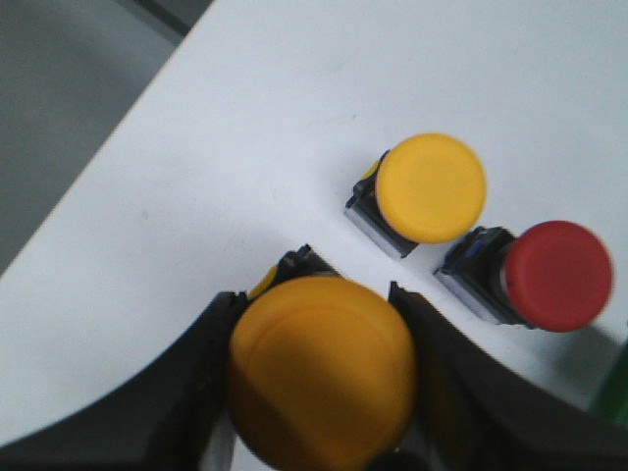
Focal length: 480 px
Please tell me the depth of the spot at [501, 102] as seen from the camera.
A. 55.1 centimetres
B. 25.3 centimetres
B. 25.3 centimetres
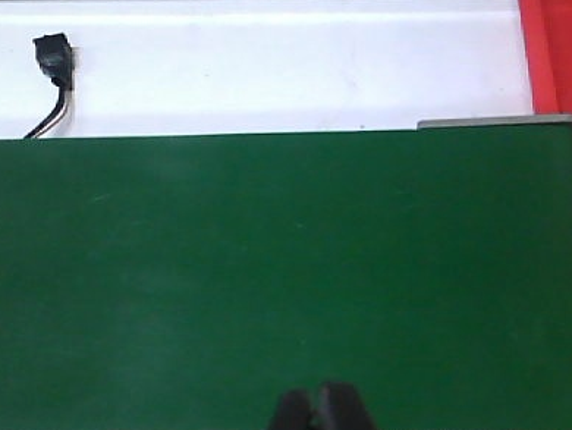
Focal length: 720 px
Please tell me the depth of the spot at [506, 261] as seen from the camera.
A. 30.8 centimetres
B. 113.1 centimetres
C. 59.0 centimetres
A. 30.8 centimetres
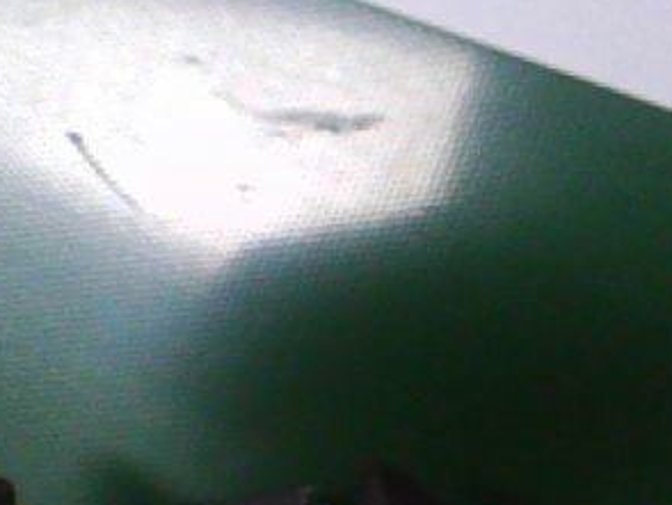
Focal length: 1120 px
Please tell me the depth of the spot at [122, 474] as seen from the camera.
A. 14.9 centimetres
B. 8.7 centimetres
A. 14.9 centimetres
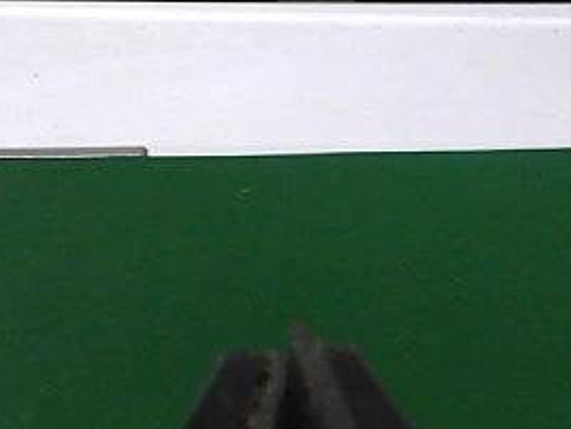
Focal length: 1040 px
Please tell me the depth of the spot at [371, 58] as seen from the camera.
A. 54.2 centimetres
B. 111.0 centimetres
A. 54.2 centimetres
